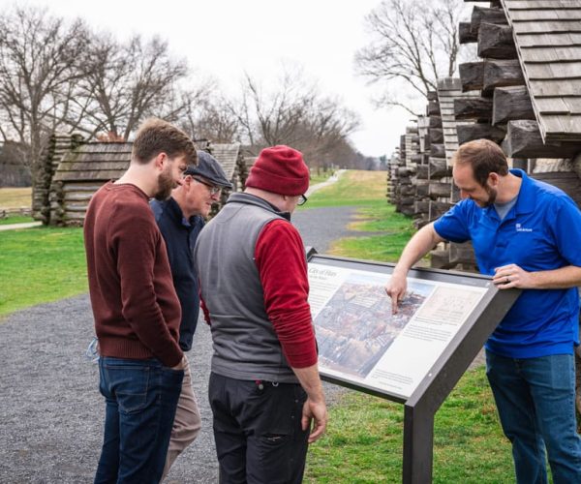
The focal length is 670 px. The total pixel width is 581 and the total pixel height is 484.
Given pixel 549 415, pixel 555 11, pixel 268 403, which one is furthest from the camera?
pixel 555 11

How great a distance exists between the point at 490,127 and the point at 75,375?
4977 millimetres

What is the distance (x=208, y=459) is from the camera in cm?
500

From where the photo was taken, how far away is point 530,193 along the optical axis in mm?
3312

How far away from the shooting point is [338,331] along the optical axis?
3.48m

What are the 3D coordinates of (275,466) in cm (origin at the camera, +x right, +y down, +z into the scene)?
(-6, 93, 276)

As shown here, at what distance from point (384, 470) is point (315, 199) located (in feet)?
156

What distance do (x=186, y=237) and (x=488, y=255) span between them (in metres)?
1.58

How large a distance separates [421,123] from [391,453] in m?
17.9

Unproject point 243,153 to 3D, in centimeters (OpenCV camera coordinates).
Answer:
(-289, -544, 4103)

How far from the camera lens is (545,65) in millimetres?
5047

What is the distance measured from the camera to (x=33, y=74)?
125 ft

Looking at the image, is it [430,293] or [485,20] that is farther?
[485,20]

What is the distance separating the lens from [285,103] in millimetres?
64188

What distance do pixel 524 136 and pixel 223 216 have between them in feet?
8.90

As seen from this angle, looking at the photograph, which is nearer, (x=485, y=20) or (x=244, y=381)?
(x=244, y=381)

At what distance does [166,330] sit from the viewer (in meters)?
2.91

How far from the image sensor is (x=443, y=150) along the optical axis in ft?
37.8

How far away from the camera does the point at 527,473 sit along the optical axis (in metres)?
3.64

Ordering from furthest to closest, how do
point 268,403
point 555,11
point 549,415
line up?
point 555,11 > point 549,415 > point 268,403

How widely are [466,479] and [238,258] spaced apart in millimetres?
2657

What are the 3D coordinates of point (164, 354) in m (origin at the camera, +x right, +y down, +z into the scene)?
(-0.56, 0.50, 2.93)

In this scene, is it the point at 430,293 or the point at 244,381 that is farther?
the point at 430,293
